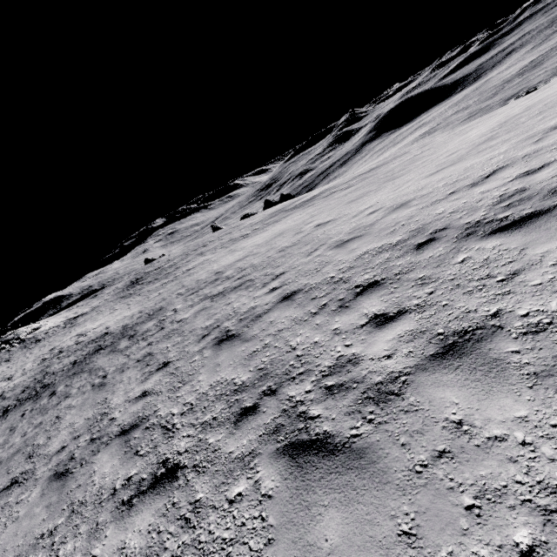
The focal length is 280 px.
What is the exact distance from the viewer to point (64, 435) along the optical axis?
7.26 m

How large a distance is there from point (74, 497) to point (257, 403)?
3.60 m

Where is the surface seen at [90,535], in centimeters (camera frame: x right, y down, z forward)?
(-243, 333, 361)

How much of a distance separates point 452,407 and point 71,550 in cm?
493

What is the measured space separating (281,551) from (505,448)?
6.04ft

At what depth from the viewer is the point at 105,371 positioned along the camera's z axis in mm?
10500

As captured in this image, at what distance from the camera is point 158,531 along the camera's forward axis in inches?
121

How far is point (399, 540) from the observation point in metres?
1.83

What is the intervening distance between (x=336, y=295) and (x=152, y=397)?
15.2 feet

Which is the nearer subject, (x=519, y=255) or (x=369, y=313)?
(x=519, y=255)

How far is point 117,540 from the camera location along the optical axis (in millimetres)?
3295

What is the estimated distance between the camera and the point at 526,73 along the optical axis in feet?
224

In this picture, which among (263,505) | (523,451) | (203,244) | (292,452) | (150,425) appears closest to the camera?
(523,451)

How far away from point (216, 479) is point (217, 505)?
31cm

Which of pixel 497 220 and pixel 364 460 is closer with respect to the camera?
pixel 364 460

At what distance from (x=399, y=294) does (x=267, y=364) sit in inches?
93.5

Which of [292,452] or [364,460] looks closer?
[364,460]

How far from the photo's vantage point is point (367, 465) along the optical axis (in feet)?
7.69

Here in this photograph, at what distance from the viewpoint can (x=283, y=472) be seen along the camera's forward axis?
2.79 m

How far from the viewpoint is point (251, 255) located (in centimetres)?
1449

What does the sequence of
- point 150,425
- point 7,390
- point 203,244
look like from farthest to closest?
point 203,244
point 7,390
point 150,425

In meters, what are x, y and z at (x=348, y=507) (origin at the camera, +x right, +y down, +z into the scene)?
(0.54, 1.78, 2.17)

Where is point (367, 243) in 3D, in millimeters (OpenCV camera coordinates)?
(2130, -841, 6648)
